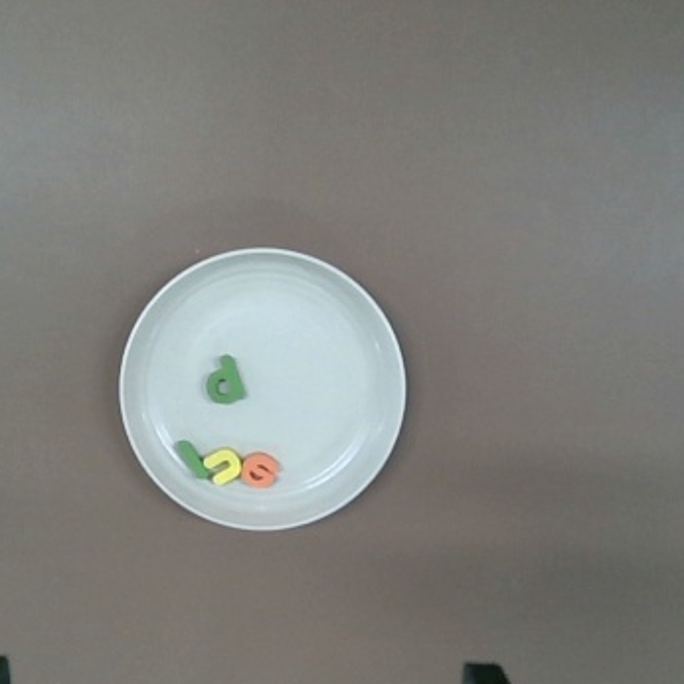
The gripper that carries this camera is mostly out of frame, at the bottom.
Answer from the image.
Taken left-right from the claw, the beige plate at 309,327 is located 2.6 cm to the right.
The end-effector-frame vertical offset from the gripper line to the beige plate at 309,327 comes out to 6.7 cm up.
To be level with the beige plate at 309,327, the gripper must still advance 38.9 cm.
